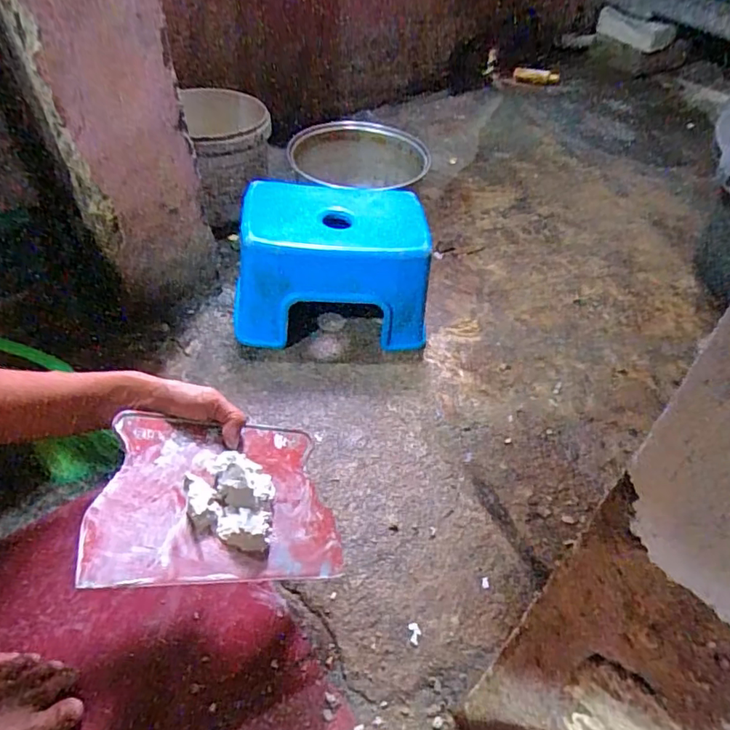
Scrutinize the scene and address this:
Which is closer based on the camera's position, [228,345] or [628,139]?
[228,345]

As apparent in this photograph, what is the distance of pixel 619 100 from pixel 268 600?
4.744 feet

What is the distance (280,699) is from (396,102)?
4.724ft

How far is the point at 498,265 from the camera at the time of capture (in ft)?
3.220

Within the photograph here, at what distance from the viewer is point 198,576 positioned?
1.346 ft

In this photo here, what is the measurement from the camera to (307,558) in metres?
0.466

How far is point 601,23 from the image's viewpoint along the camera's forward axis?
58.91 inches

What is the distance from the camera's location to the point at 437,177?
1.214 metres

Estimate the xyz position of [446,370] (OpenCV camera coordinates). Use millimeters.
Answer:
(116, 9, 780)

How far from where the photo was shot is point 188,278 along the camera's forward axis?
80.9 centimetres

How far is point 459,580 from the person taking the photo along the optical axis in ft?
1.857

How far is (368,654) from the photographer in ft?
1.677

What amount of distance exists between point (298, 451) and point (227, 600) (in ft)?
0.586

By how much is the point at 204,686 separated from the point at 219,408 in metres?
0.267

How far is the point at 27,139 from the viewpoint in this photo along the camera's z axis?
2.050ft

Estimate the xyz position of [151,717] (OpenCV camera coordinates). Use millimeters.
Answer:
(-196, 323, 482)

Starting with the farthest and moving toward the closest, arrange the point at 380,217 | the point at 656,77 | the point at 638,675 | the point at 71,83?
1. the point at 656,77
2. the point at 380,217
3. the point at 71,83
4. the point at 638,675

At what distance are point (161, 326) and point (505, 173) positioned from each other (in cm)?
80.6

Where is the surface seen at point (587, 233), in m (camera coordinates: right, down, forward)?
(0.427, -0.251, 1.053)

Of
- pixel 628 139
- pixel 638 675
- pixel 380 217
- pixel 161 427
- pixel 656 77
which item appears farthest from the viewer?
pixel 656 77

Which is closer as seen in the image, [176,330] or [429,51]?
[176,330]

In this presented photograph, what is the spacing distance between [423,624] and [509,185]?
3.066 feet

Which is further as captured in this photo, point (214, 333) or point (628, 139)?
point (628, 139)
